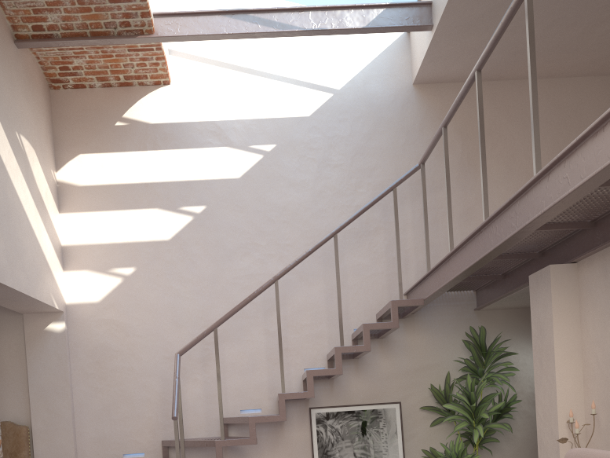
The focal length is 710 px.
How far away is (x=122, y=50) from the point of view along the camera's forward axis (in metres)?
7.07

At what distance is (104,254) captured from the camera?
7.09 meters

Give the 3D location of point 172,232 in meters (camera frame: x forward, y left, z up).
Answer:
(7.17, 1.29, -0.04)

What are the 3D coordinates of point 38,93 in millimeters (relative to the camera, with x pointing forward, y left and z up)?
(7047, 2413, 1166)

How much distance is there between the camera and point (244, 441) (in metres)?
5.82

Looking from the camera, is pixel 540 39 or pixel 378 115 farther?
pixel 378 115

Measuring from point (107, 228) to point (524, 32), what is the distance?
412 centimetres

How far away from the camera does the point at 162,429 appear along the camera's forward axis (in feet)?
22.0

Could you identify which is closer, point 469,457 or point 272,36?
point 469,457

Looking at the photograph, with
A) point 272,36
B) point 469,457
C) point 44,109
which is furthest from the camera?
point 44,109

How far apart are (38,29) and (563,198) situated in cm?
483

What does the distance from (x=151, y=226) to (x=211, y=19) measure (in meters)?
1.88

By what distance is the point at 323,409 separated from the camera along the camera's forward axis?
6.70 meters

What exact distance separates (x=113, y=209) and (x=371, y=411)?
10.4ft

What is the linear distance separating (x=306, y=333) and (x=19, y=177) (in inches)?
112

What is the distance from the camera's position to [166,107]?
294 inches

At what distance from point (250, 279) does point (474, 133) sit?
2.64 meters

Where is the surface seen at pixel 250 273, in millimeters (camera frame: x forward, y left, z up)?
(7104, 529, -432)

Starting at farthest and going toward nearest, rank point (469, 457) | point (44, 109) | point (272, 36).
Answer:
point (44, 109), point (272, 36), point (469, 457)

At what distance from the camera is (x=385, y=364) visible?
6.94 metres

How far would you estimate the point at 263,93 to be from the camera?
24.7 ft

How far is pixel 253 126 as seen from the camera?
7.45m

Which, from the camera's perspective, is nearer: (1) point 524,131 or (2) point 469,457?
(2) point 469,457
